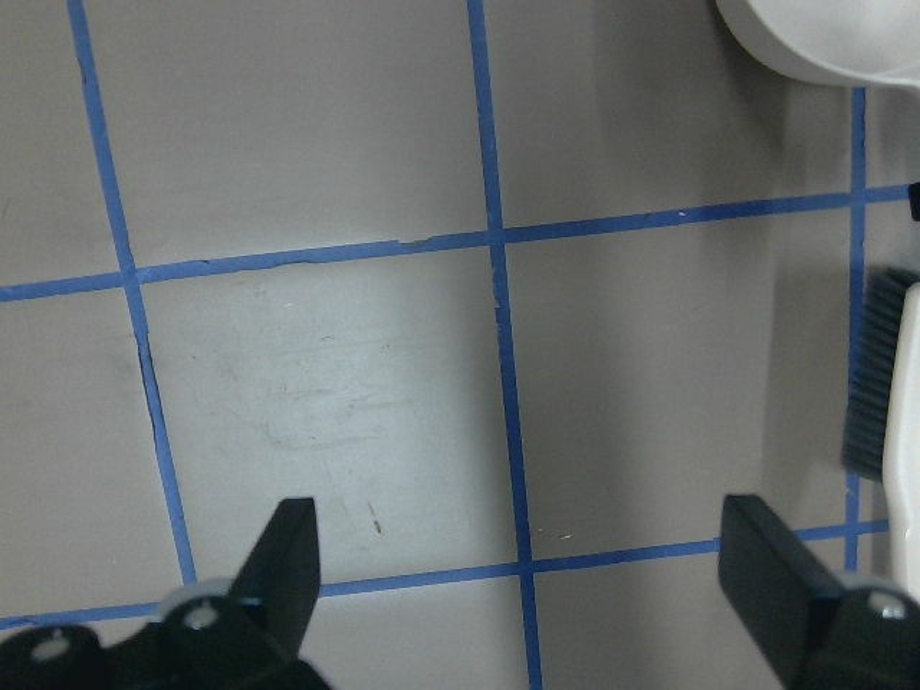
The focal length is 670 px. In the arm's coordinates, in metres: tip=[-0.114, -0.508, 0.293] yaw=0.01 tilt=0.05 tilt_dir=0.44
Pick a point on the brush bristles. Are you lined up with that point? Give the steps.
Brush bristles: pixel (868, 374)
Where the gripper would land: (477, 321)
Offset right in the image ≈ 0.271 m
Offset up in the image ≈ -0.043 m
Image right, in the arm's axes = (cos(yaw), sin(yaw)) = (cos(0.01), sin(0.01)) = (1.000, 0.010)
Image up, in the arm's axes = (-sin(yaw), cos(yaw)) = (-0.010, 1.000)
Move = offset right · image right + offset up · image up = 0.271 · (1.000, 0.010) + (-0.043) · (-0.010, 1.000) = (0.271, -0.040) m
Goal = tip + move = (-0.114, -0.508) + (0.271, -0.040) = (0.157, -0.548) m
Length of the move = √(0.271² + (-0.040)²) = 0.274 m
Lined up (within 0.02 m)? 0.274 ≥ 0.02, so no
